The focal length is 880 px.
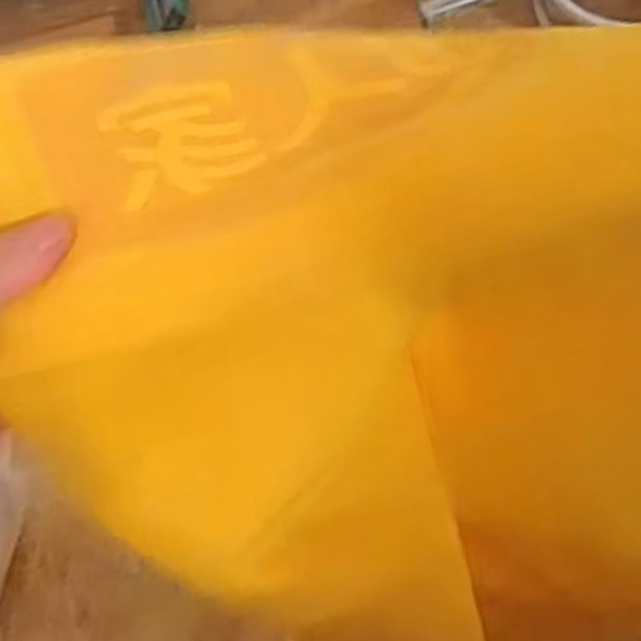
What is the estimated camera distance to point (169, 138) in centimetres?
32.0

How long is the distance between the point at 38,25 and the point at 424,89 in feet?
1.50

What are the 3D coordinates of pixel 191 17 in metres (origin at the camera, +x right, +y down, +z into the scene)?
(-0.096, -0.232, 0.662)

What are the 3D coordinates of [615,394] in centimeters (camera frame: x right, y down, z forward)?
(14.5, 3.6, 42.2)

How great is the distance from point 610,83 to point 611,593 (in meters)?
0.30

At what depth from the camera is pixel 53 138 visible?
1.034 feet

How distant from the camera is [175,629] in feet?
1.84

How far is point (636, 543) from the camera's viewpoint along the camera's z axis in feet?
1.50

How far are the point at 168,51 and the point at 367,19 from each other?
1.187 feet

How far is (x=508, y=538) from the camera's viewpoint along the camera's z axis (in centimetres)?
47.1

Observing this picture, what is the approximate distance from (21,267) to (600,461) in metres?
0.29

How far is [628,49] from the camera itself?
27.7 centimetres

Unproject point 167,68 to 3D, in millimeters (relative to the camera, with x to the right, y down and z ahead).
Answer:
(-56, -96, 331)

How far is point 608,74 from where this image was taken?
0.922ft

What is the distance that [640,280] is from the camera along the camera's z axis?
1.255 ft

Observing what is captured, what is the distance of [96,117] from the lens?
32.0 centimetres
